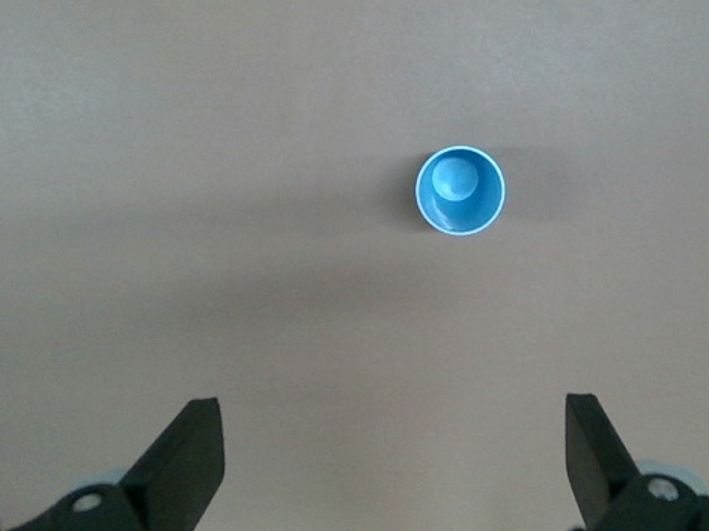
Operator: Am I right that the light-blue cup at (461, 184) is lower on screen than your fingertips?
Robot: No.
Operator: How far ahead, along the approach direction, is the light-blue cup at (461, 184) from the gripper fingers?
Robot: Approximately 0.442 metres.
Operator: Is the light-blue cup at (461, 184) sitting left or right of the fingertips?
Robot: Right.
